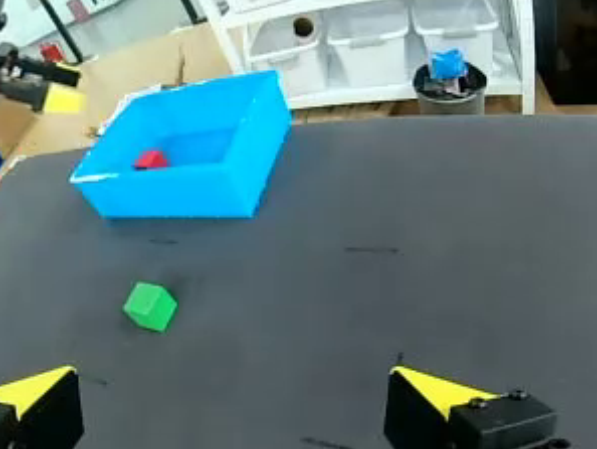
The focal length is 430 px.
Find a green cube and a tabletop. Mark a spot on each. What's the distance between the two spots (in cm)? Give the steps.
Green cube: at (151, 305), depth: about 35.2 cm
Tabletop: at (475, 258), depth: about 29.3 cm
Difference in the image plane: about 25.9 cm
Depth difference = 35.2 - 29.3 = 5.9 cm
Total distance = sqrt(difference in the image plane^2 + depth difference^2) = sqrt(25.9^2 + 5.9^2) = 26.6 cm
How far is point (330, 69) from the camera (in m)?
1.57
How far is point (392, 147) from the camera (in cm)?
40.9
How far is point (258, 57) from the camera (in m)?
1.57
